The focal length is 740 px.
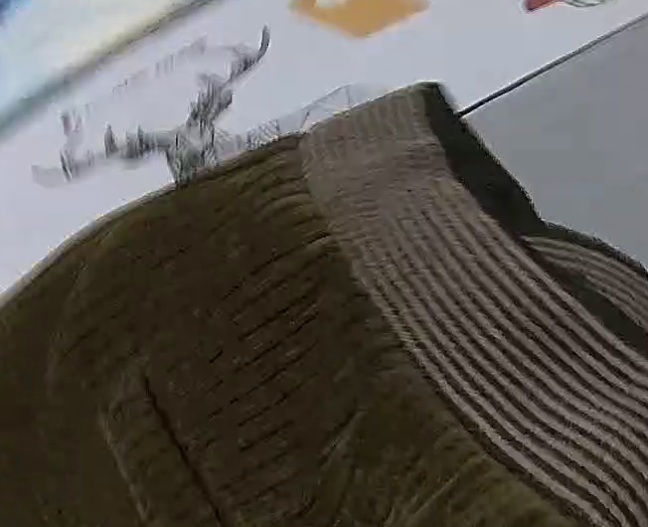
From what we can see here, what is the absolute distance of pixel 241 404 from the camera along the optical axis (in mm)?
163

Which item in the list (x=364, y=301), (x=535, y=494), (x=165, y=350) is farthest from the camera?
(x=165, y=350)

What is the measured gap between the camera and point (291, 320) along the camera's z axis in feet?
0.54

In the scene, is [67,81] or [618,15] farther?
[67,81]

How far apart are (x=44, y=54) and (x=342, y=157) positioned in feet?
1.86

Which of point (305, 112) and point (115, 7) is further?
point (115, 7)

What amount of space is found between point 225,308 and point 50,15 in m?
0.68

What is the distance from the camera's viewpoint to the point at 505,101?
361mm

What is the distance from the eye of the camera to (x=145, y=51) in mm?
573

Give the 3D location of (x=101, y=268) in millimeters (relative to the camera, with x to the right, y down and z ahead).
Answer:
(-61, 0, 198)

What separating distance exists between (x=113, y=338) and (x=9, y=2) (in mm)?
824

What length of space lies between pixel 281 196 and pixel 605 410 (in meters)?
0.10

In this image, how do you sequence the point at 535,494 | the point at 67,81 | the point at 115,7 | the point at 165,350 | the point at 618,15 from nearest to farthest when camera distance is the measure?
1. the point at 535,494
2. the point at 165,350
3. the point at 618,15
4. the point at 67,81
5. the point at 115,7

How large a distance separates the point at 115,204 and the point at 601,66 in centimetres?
27.4

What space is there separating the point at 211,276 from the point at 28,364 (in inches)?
2.92

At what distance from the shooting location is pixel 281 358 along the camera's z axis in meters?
0.16

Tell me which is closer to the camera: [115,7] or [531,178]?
[531,178]

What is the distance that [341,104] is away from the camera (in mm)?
407

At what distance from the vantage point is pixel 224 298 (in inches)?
6.95

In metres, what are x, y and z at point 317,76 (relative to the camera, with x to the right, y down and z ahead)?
(-0.006, -0.114, 0.441)

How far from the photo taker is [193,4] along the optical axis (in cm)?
61.3

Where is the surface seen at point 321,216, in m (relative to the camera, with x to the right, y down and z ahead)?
(-0.001, -0.011, 0.175)

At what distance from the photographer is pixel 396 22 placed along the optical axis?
0.47m
